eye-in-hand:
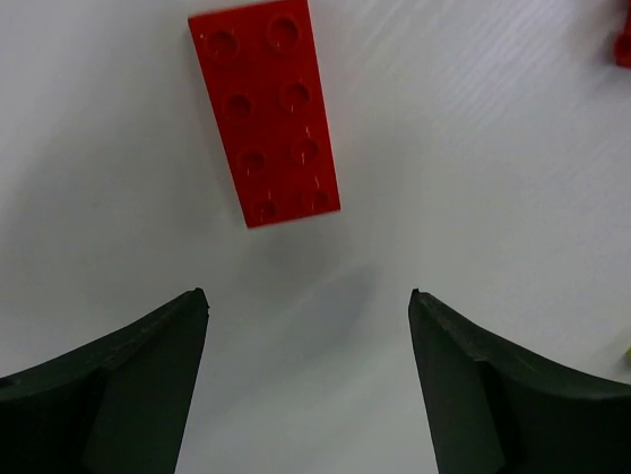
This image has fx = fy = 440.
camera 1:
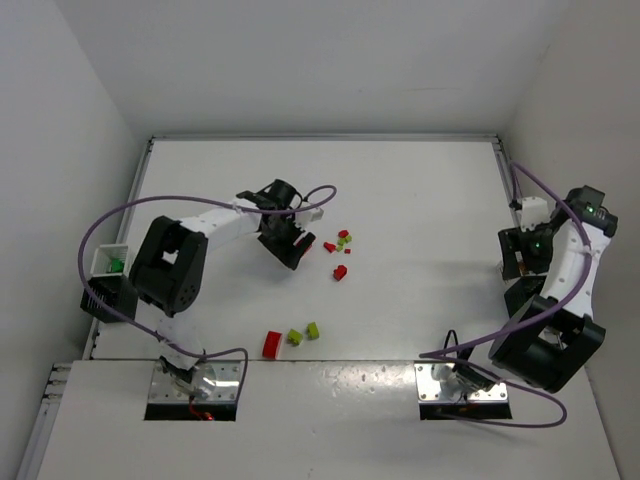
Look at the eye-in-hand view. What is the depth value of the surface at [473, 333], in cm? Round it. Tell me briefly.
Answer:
Looks like 10 centimeters.
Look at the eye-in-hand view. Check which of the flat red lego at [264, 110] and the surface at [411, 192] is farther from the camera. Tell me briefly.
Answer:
Looks like the surface at [411, 192].
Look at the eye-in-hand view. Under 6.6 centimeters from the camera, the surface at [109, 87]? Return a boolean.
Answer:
False
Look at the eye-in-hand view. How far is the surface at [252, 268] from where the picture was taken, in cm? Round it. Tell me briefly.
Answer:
17 centimeters.
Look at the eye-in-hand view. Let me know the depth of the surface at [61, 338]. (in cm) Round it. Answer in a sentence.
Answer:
The camera is 18 centimeters from the surface at [61, 338].
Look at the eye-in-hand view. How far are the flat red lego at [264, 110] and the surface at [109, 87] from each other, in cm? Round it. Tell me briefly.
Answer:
About 5 centimeters, straight-line.
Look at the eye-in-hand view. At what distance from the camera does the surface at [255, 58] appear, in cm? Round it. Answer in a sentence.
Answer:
Its depth is about 12 centimeters.
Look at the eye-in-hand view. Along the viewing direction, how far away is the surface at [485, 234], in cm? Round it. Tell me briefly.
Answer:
Somewhere near 18 centimeters.
